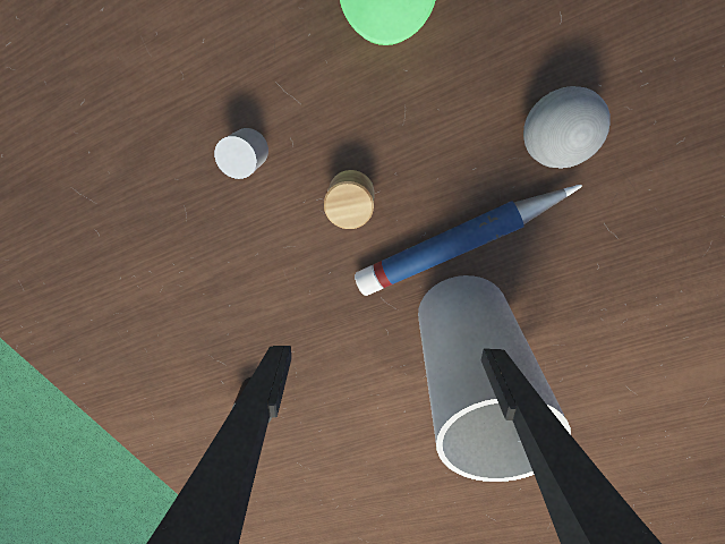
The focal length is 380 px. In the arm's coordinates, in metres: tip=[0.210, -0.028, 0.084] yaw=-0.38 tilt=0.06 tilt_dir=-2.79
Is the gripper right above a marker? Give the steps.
Marker: at (457, 240)
Spot straight below the gripper: (384, 209)
Error right in the image ~ 0.046 m
Error up in the image ~ -0.013 m
Image right, in the arm's axes = (cos(yaw), sin(yaw)) = (cos(-0.38), sin(-0.38)) = (0.929, -0.371)
Image up, in the arm's axes = (-sin(yaw), cos(yaw)) = (0.371, 0.929)
Move = error right * image right + error up * image up = 0.046 * (0.929, -0.371) + (-0.013) * (0.371, 0.929) = (0.038, -0.029) m
Target = tip + move = (0.210, -0.028) + (0.038, -0.029) = (0.248, -0.057) m
Length of the move = sqrt(0.038**2 + (-0.029)**2) = 0.048 m
Lined up (within 0.02 m)? 0.048 >= 0.02, so no
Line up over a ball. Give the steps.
Ball: at (566, 127)
Spot straight below the gripper: (384, 209)
Error right in the image ~ 0.084 m
Error up in the image ~ 0.058 m
Image right, in the arm's axes = (cos(yaw), sin(yaw)) = (cos(-0.38), sin(-0.38)) = (0.929, -0.371)
Image up, in the arm's axes = (-sin(yaw), cos(yaw)) = (0.371, 0.929)
Move = error right * image right + error up * image up = 0.084 * (0.929, -0.371) + 0.058 * (0.371, 0.929) = (0.100, 0.023) m
Target = tip + move = (0.210, -0.028) + (0.100, 0.023) = (0.310, -0.005) m
Length of the move = sqrt(0.100**2 + 0.023**2) = 0.103 m
Lined up to begin with (within 0.02 m)? 0.103 >= 0.02, so no
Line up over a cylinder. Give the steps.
Cylinder: at (349, 200)
Spot straight below the gripper: (384, 209)
Error right in the image ~ -0.021 m
Error up in the image ~ 0.014 m
Image right, in the arm's axes = (cos(yaw), sin(yaw)) = (cos(-0.38), sin(-0.38)) = (0.929, -0.371)
Image up, in the arm's axes = (-sin(yaw), cos(yaw)) = (0.371, 0.929)
Move = error right * image right + error up * image up = -0.021 * (0.929, -0.371) + 0.014 * (0.371, 0.929) = (-0.014, 0.021) m
Target = tip + move = (0.210, -0.028) + (-0.014, 0.021) = (0.196, -0.007) m
Length of the move = sqrt((-0.014)**2 + 0.021**2) = 0.025 m
Lined up to begin with (within 0.02 m)? 0.025 >= 0.02, so no
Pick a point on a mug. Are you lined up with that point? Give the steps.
Mug: at (463, 382)
Spot straight below the gripper: (384, 209)
Error right in the image ~ 0.042 m
Error up in the image ~ -0.054 m
Image right, in the arm's axes = (cos(yaw), sin(yaw)) = (cos(-0.38), sin(-0.38)) = (0.929, -0.371)
Image up, in the arm's axes = (-sin(yaw), cos(yaw)) = (0.371, 0.929)
Move = error right * image right + error up * image up = 0.042 * (0.929, -0.371) + (-0.054) * (0.371, 0.929) = (0.019, -0.066) m
Target = tip + move = (0.210, -0.028) + (0.019, -0.066) = (0.229, -0.094) m
Length of the move = sqrt(0.019**2 + (-0.066)**2) = 0.069 m
Lined up (within 0.02 m)? 0.069 >= 0.02, so no
